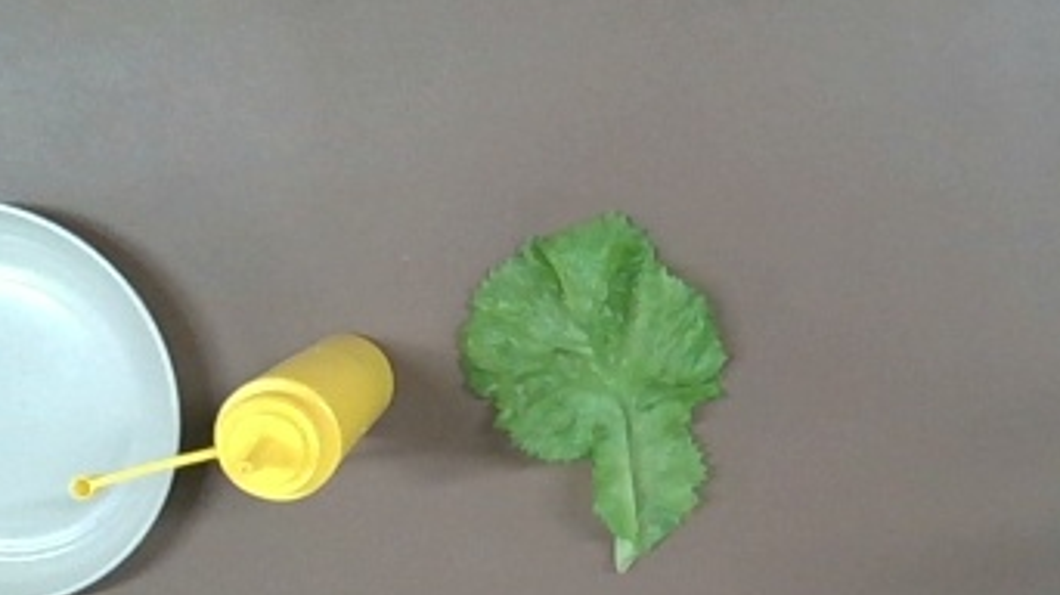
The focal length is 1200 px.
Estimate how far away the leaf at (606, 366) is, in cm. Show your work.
True size ≈ 14.0 cm
Edge pixels: (513, 257), (702, 480)
Size in pixels = √((702 - 513)² + (480 - 257)²) = 292 px
Depth = focal length · true size / size in pixels = 1200 · 14.0 / 292 = 57.5 cm
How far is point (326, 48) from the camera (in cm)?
55.6
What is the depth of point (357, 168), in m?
0.57
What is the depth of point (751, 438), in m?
0.59
